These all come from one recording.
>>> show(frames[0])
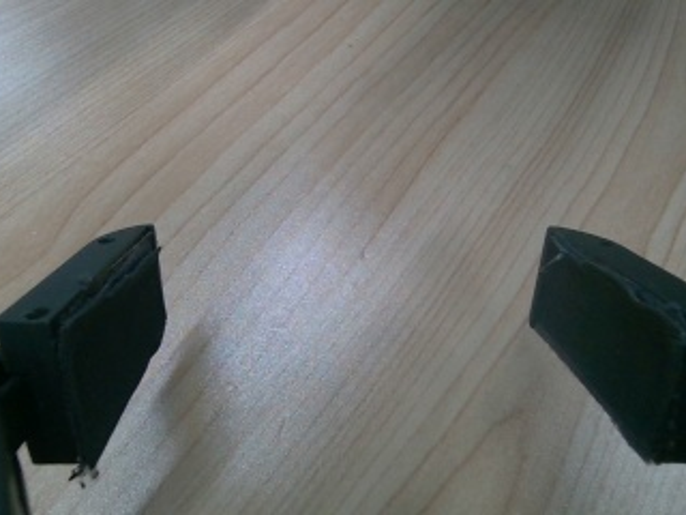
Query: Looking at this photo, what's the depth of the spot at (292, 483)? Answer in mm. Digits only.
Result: 104
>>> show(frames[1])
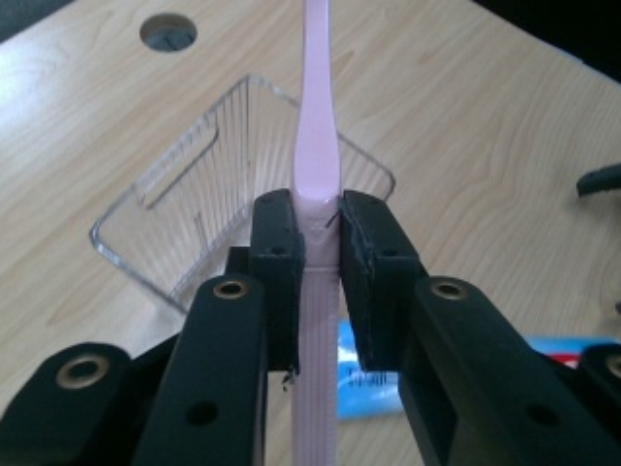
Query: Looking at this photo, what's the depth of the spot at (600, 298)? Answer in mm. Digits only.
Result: 317
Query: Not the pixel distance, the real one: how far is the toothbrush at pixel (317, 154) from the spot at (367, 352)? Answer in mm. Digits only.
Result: 49
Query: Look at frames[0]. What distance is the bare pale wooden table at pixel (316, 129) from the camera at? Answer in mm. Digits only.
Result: 149
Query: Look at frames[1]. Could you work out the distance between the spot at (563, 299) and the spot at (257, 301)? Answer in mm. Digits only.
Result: 308
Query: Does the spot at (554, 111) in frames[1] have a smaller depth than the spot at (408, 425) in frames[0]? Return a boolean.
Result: False
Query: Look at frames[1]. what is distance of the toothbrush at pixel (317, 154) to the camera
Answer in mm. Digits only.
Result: 106
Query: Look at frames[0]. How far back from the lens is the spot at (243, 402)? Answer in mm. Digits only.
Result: 111
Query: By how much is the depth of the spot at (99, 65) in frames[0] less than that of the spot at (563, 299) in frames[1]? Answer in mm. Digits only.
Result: 156
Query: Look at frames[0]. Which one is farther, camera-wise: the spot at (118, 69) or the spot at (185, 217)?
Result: spot at (118, 69)
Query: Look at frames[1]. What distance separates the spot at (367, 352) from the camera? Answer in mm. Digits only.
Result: 86
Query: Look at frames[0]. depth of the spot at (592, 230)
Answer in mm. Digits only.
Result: 139
